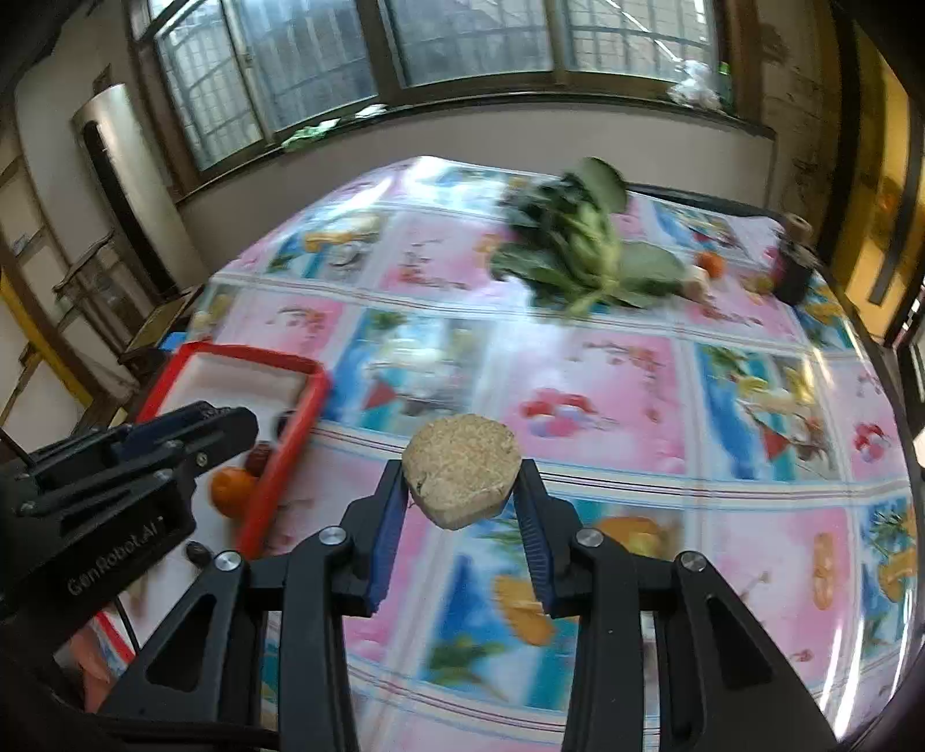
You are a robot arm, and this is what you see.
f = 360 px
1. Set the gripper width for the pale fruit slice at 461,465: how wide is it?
3.6 centimetres
